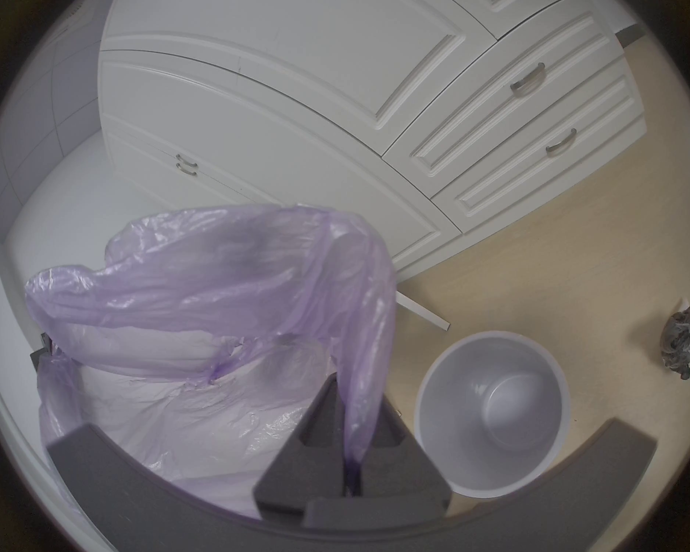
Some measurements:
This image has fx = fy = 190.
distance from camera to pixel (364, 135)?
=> approx. 40.1 centimetres
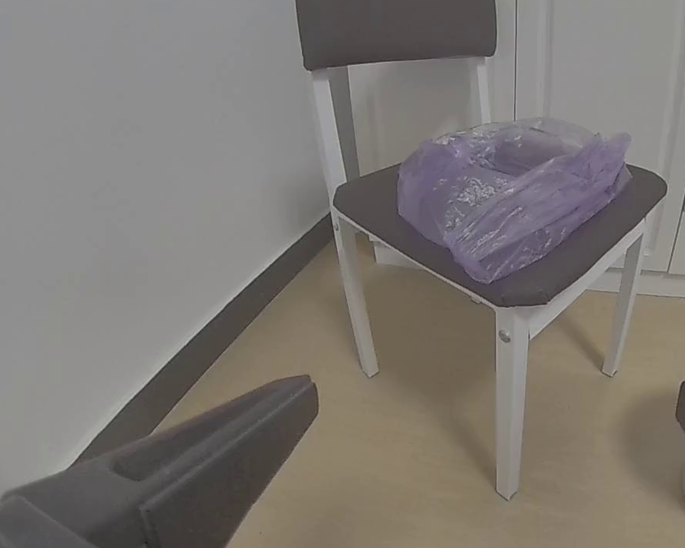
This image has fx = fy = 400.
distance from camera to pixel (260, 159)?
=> approx. 102.9 centimetres
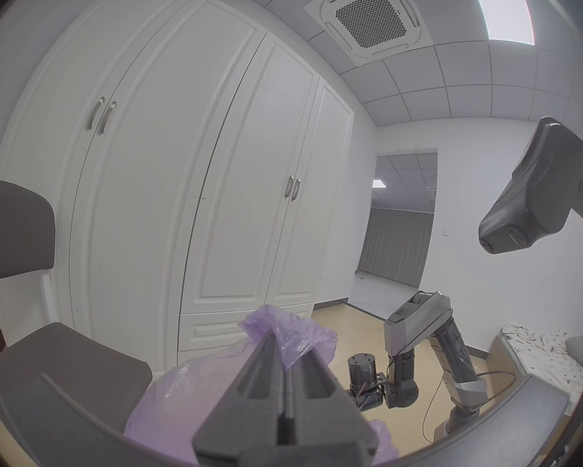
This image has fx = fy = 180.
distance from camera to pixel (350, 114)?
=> approx. 108.0 centimetres
